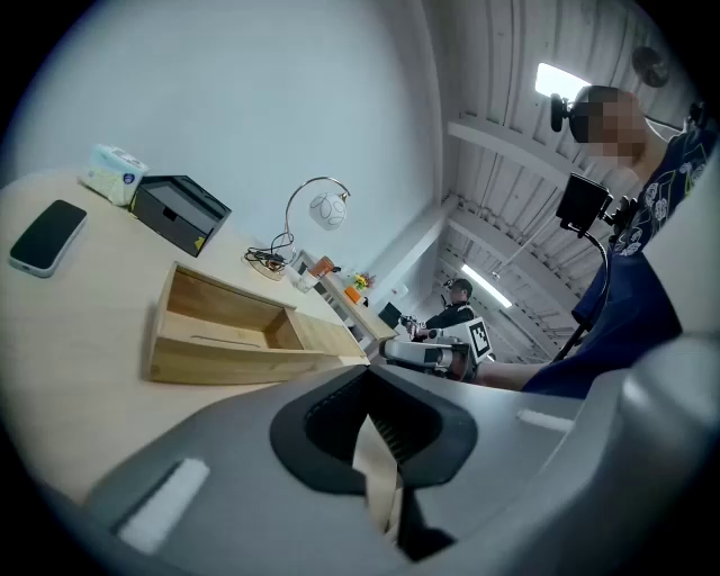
[request] am i right that the point at (410,402) is further from camera than the point at (223,242)
[reply] no
[request] Do you think the point at (395,242) or the point at (267,407) is closer to the camera? Answer in a sentence.
[reply] The point at (267,407) is in front.
[request] Which is further off, the point at (294,302) or the point at (240,272)? Answer in a sentence.
[reply] The point at (294,302) is deeper.
[request] Depth reading at the point at (210,271), in mm? Tell me briefly.
[reply] Estimated at 323 millimeters.
[request] how far is the point at (210,271) from the point at (294,302) in real life
Measure in mm. Answer in a sentence.
[reply] They're about 287 millimeters apart.
